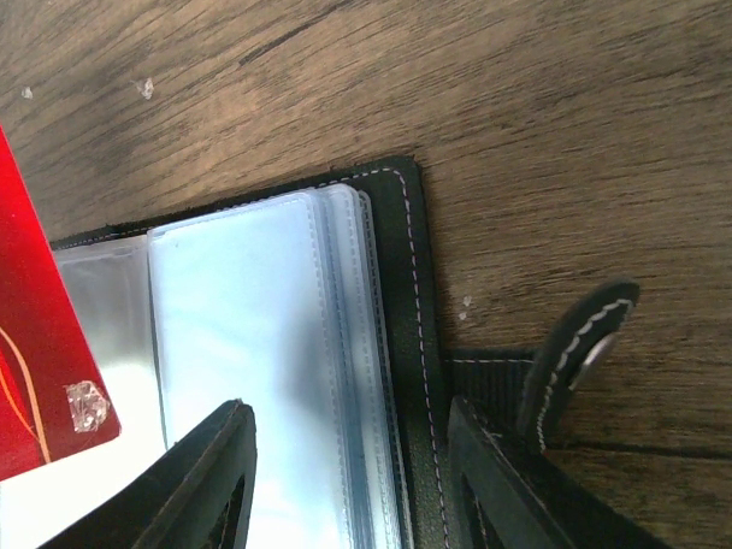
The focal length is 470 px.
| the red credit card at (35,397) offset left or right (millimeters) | left: 77 |
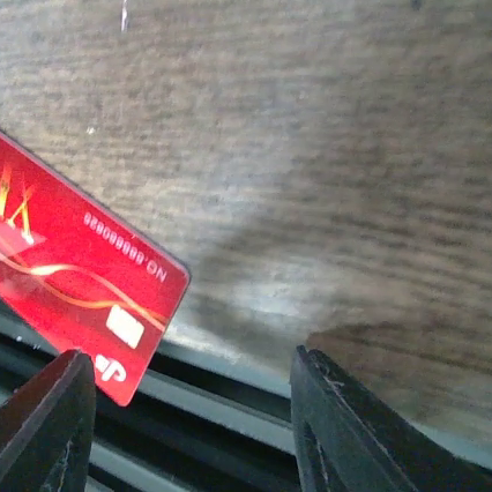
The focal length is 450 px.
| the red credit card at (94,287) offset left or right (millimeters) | left: 27 |
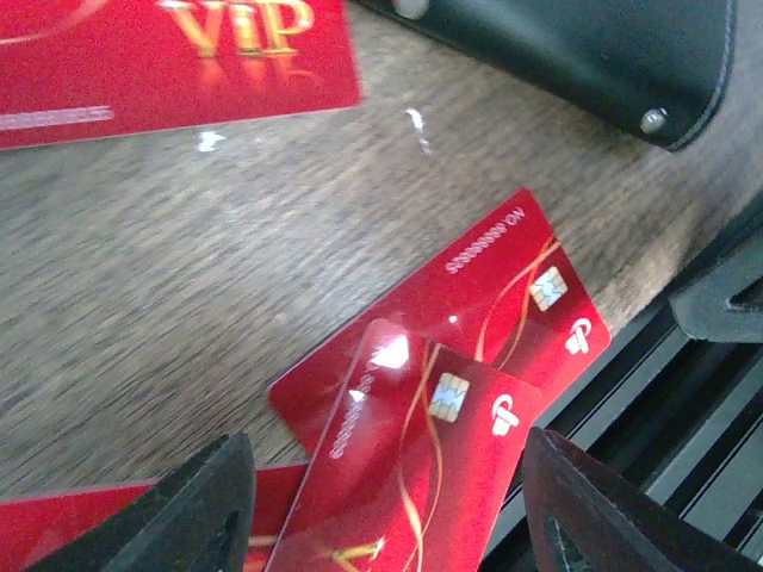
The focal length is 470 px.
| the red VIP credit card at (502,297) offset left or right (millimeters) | right: 30 |
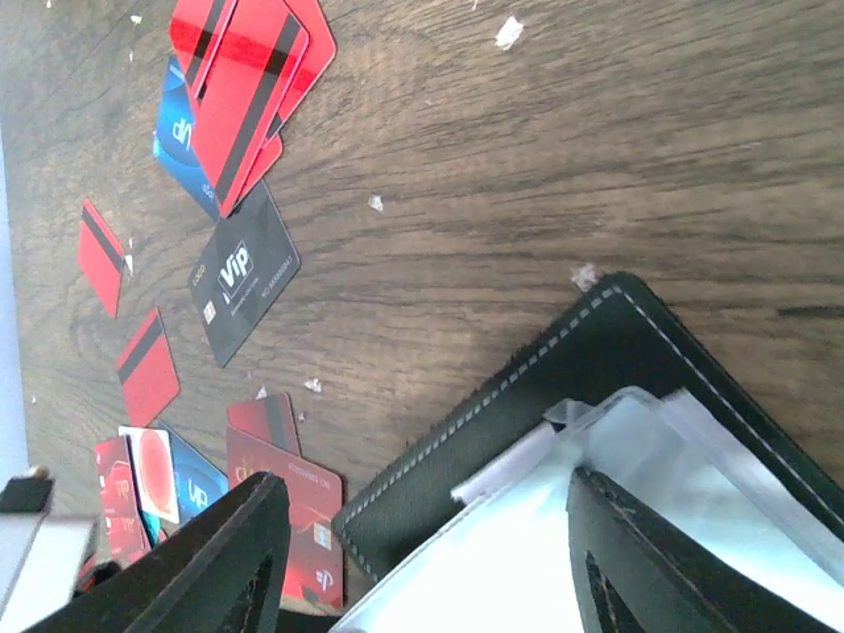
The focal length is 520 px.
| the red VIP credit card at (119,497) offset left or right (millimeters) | left: 215 |
